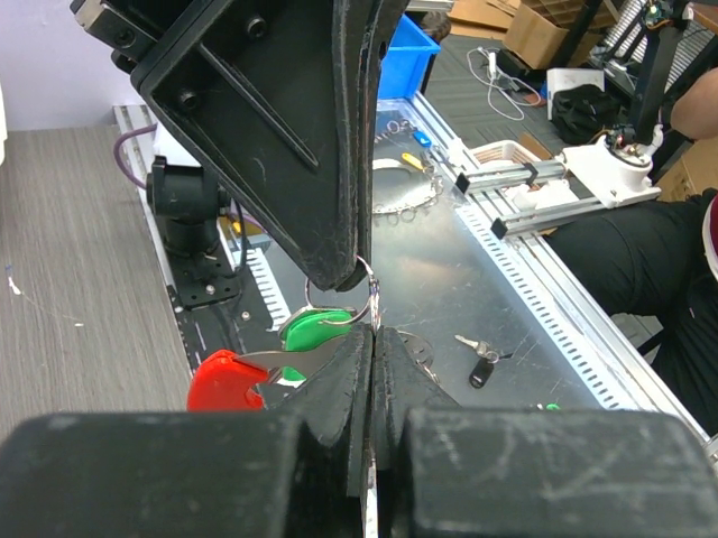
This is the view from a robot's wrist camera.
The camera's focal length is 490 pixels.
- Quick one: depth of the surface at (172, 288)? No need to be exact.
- Roughly 60 centimeters.
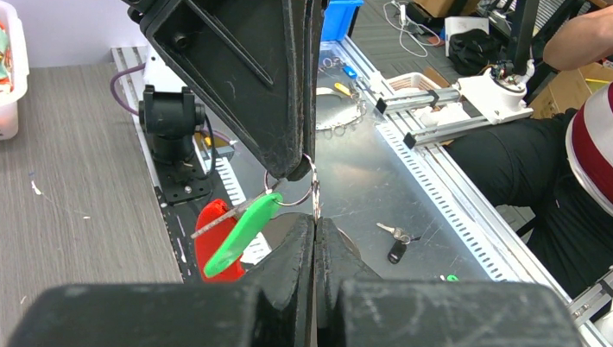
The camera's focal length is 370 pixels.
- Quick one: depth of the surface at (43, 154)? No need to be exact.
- Roughly 59 centimeters.
